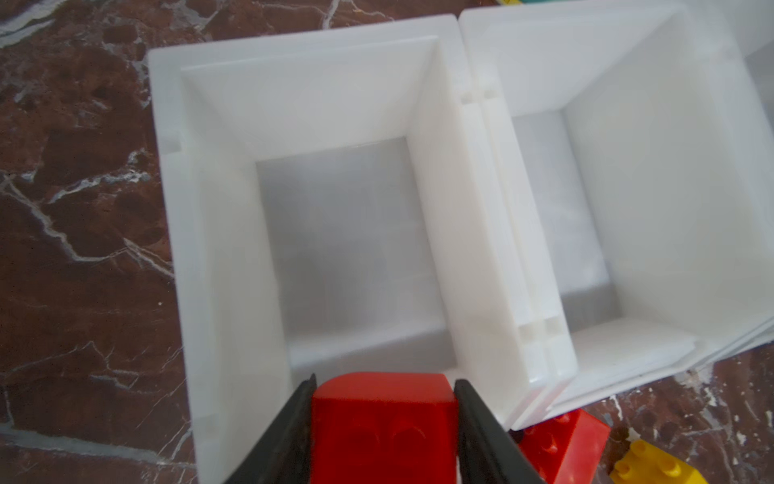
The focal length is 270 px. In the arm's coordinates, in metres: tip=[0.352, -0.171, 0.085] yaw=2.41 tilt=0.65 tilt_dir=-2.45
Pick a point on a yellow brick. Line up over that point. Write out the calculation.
Yellow brick: at (646, 466)
Going straight down, the gripper lands at: (383, 398)
Error right in the picture ~ 0.166 m
Error up in the picture ~ -0.063 m
Picture right, in the arm's axes = (cos(yaw), sin(yaw)) = (cos(2.41), sin(2.41)) = (-0.744, 0.668)
Picture up, in the arm's axes = (-sin(yaw), cos(yaw)) = (-0.668, -0.744)
Move = error right * picture right + error up * picture up = 0.166 * (-0.744, 0.668) + (-0.063) * (-0.668, -0.744) = (-0.081, 0.158) m
Target = tip + move = (0.352, -0.171) + (-0.081, 0.158) = (0.271, -0.013) m
Length of the move = sqrt((-0.081)**2 + 0.158**2) = 0.178 m
Lined up already (within 0.02 m)? 0.178 >= 0.02, so no
